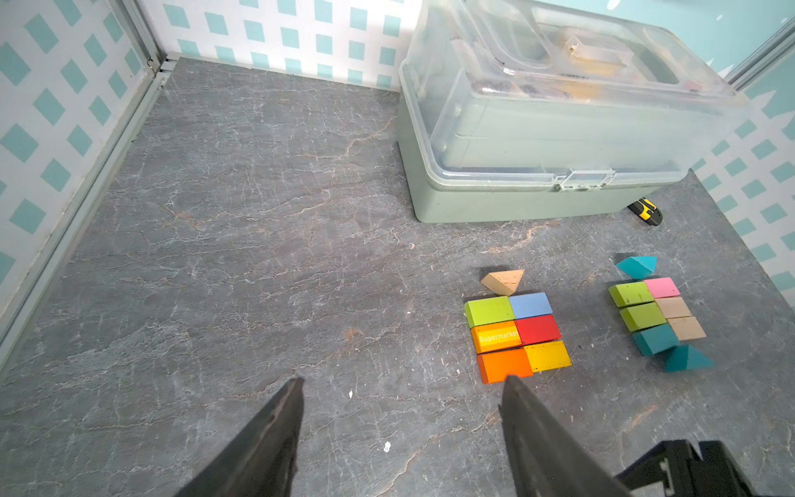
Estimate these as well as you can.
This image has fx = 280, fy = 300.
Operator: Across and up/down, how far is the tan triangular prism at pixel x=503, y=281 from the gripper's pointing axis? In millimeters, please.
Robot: It's 137 mm right and 124 mm down in the gripper's frame.
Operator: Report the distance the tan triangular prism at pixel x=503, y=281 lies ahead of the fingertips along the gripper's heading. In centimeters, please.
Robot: Roughly 24.6 cm.
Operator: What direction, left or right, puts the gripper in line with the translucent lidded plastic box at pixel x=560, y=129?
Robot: Right, I think.
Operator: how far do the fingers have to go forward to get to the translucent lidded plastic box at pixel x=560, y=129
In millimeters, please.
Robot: Still 270 mm.
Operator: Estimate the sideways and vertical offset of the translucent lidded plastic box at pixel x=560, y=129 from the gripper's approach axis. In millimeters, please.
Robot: It's 179 mm right and 51 mm up.
